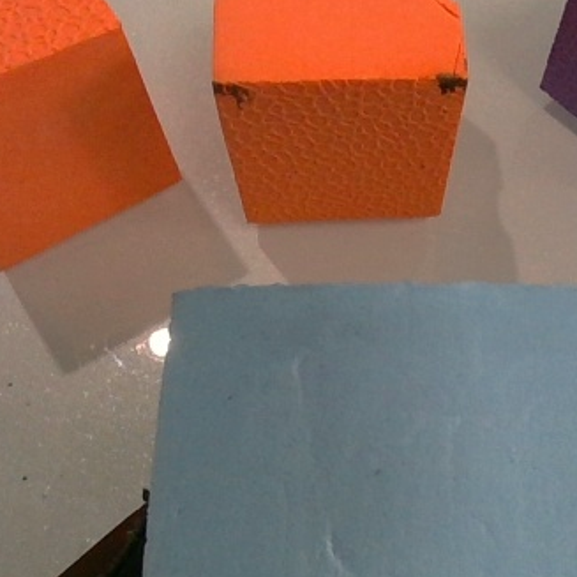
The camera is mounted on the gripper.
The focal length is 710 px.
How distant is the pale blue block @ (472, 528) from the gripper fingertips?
It's 0.036 metres.
